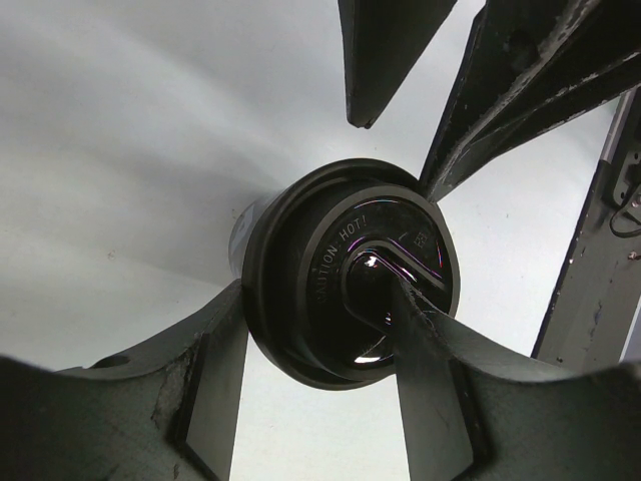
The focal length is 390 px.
depth of the point at 511,274 = 32.0cm.
depth at the point at 125,54 = 19.1cm.
depth reading for the point at 316,386 = 14.3cm.
additional distance the point at 240,201 beyond the point at 532,458 = 16.8cm.
proximity winner the point at 270,387 vs the point at 143,70 = The point at 143,70.
